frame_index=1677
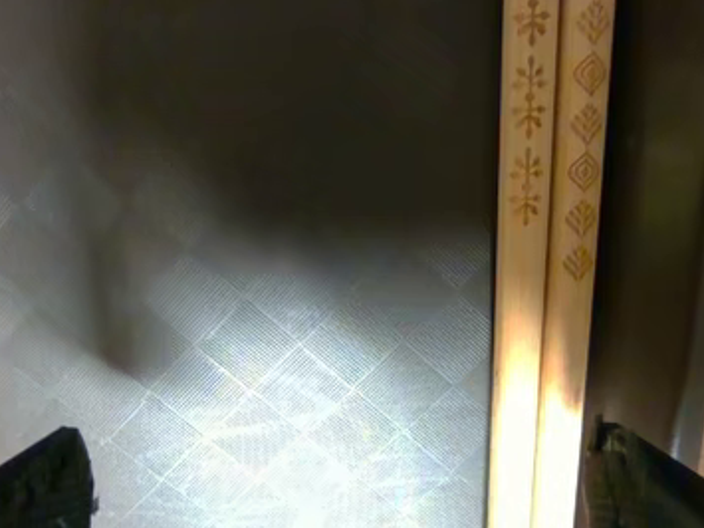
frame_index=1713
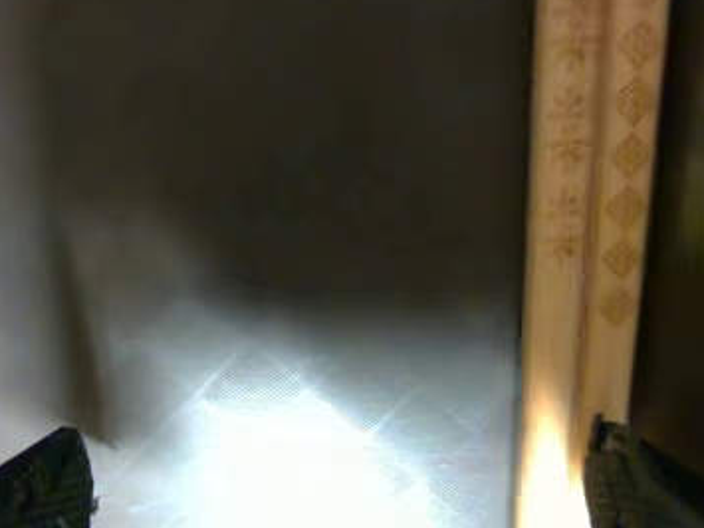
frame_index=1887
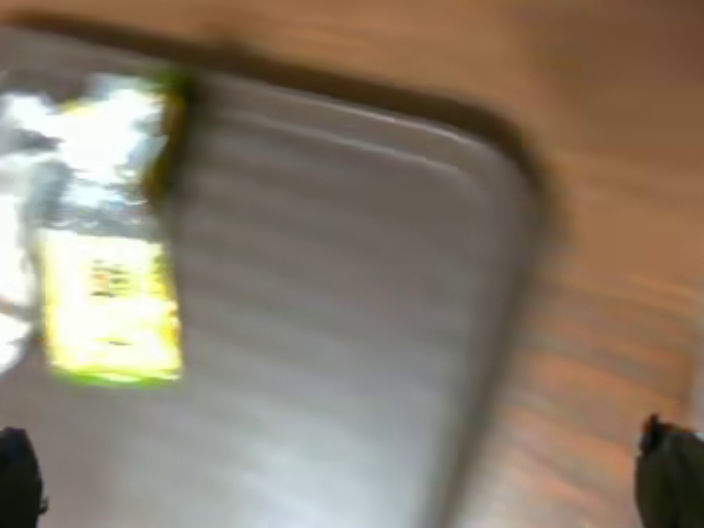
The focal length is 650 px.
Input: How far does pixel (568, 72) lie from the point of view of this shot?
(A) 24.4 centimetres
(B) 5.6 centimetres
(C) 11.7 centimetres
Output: (A) 24.4 centimetres
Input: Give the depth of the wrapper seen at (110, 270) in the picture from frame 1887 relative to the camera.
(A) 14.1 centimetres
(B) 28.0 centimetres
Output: (B) 28.0 centimetres
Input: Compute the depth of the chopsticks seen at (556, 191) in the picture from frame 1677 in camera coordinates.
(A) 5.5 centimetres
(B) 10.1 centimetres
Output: (B) 10.1 centimetres
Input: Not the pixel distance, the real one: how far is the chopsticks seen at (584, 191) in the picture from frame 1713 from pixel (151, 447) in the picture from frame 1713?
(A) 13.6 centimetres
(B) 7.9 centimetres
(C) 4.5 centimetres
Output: (B) 7.9 centimetres
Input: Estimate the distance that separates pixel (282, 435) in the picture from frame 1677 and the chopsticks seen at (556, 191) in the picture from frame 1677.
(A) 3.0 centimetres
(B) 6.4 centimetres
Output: (B) 6.4 centimetres
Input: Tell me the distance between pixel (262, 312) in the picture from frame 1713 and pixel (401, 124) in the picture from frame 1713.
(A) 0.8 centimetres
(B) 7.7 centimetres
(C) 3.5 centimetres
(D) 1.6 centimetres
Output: (C) 3.5 centimetres
